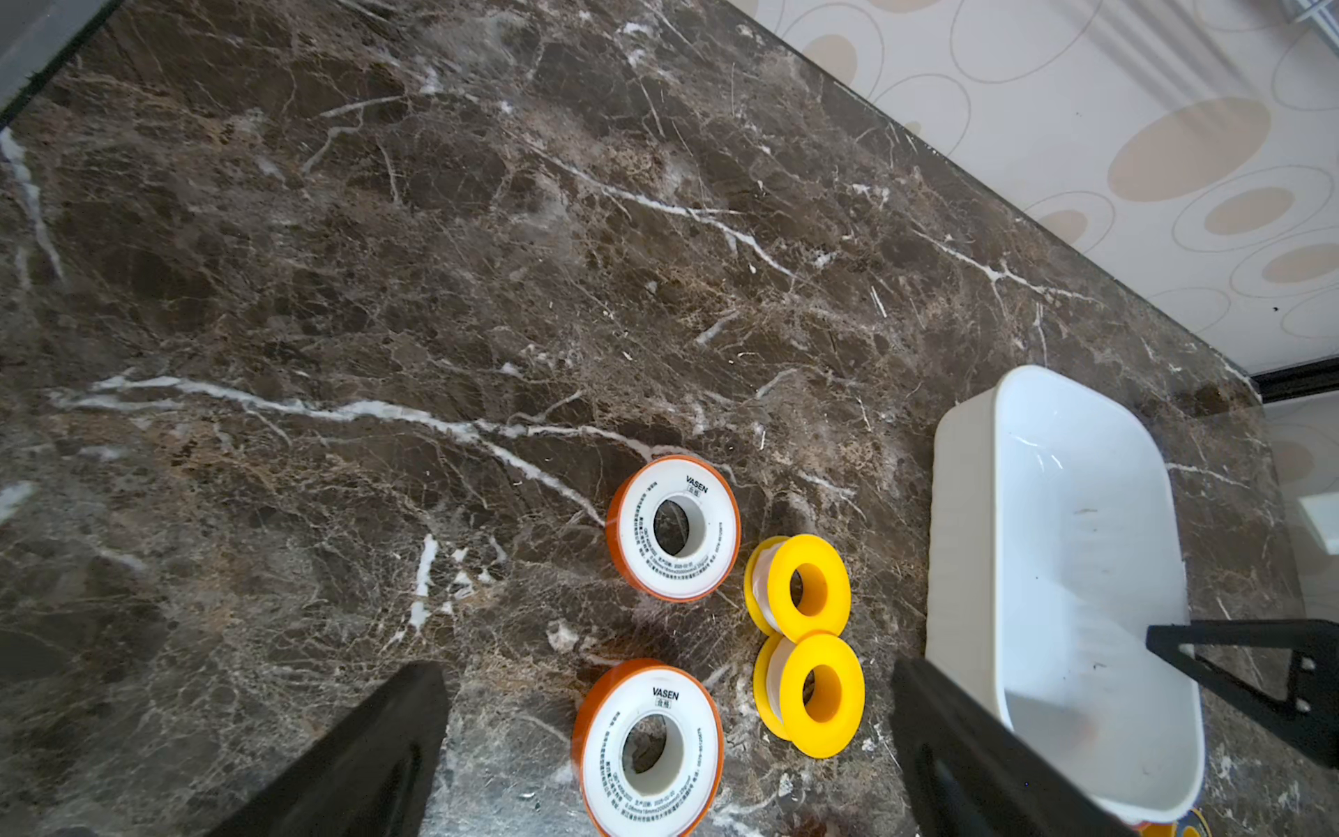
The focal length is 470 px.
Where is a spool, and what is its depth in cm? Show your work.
Location: (653, 803)
Edges: (572, 747), (722, 747)
Size in pixels = 722 - 572 = 150 px
Actual size ~ 7.5 cm
Depth = focal length * actual size / size in pixels = 470 * 7.5 / 150 = 23.5 cm
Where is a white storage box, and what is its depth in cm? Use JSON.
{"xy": [1057, 568], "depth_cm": 37.9}
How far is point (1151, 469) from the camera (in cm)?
35.3
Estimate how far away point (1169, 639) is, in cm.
29.7
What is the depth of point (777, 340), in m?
0.335
